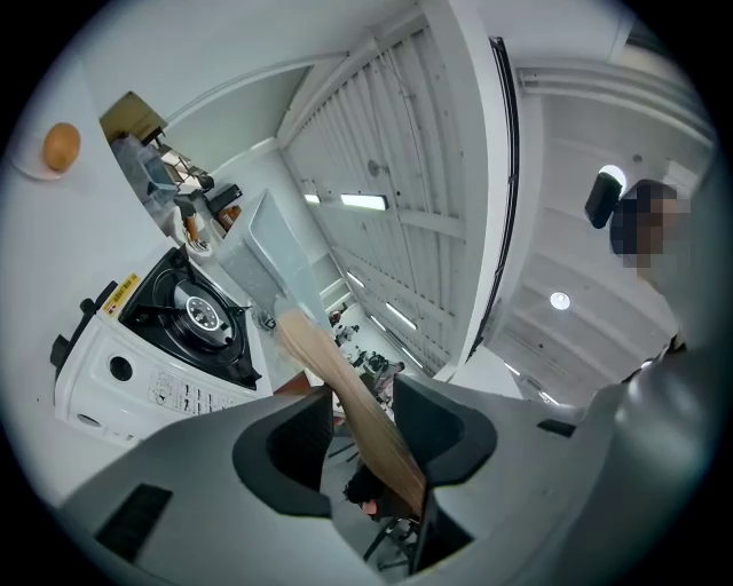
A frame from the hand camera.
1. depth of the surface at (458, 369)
Roughly 396 cm
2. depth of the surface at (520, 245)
Roughly 304 cm
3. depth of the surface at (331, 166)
Roughly 300 cm
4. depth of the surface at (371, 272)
Roughly 494 cm
